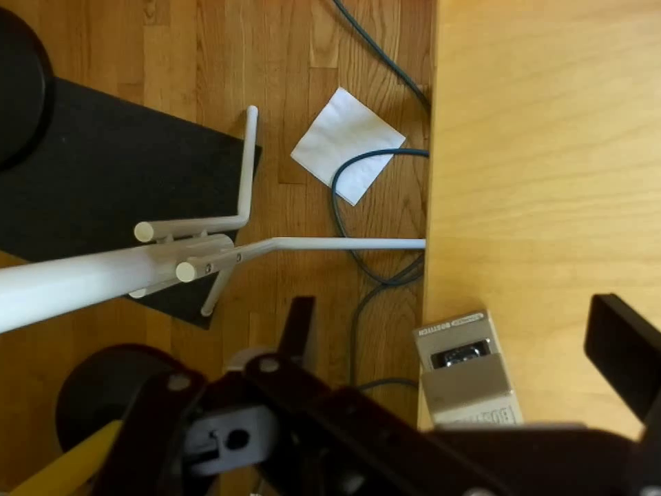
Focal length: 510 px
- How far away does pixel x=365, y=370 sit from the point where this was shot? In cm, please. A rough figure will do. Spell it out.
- One hundred two centimetres
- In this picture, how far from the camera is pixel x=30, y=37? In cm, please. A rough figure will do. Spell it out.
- One hundred six centimetres
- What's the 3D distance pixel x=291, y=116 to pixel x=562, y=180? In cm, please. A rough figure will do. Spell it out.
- Eighty-three centimetres
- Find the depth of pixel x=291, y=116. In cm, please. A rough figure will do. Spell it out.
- Ninety-nine centimetres
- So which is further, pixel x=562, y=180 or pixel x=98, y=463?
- Pixel x=98, y=463
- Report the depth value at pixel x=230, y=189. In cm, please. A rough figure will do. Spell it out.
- One hundred four centimetres
